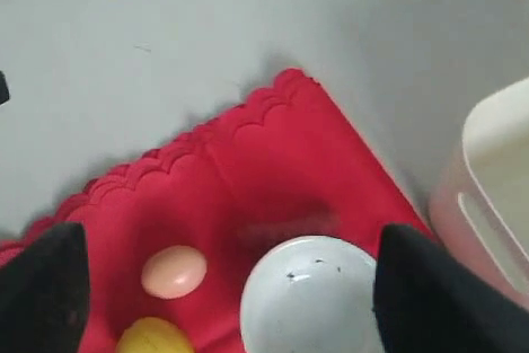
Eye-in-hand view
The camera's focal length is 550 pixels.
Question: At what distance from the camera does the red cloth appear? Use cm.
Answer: 56.0 centimetres

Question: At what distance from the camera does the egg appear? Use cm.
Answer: 47.4 centimetres

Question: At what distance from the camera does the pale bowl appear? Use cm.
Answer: 48.0 centimetres

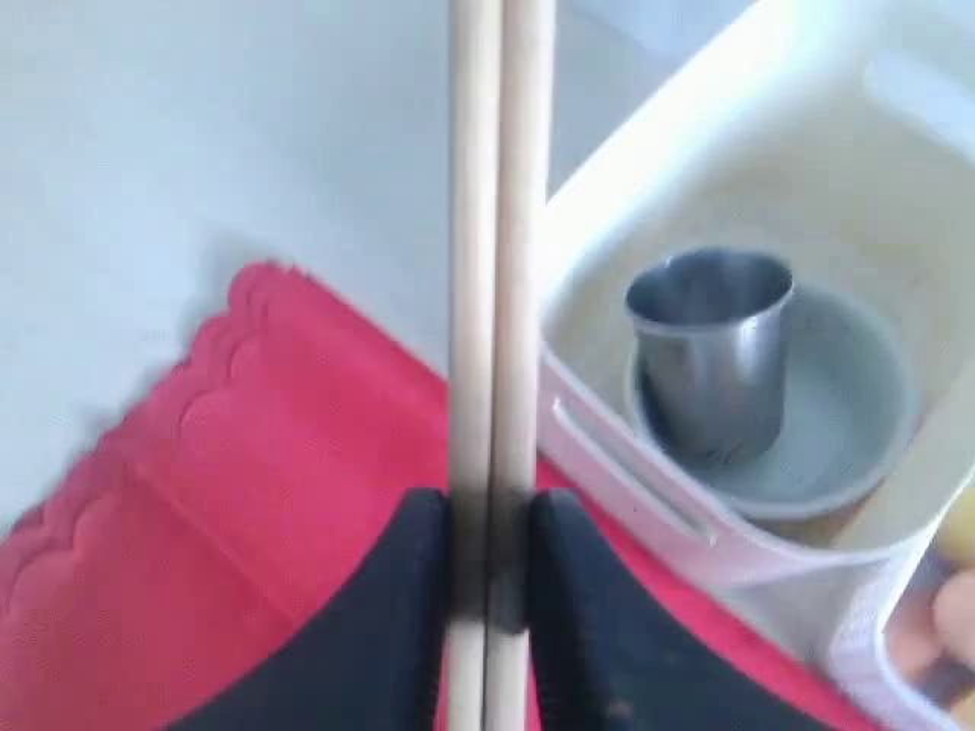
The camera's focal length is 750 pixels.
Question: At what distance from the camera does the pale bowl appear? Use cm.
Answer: 36.7 centimetres

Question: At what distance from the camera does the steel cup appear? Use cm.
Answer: 33.3 centimetres

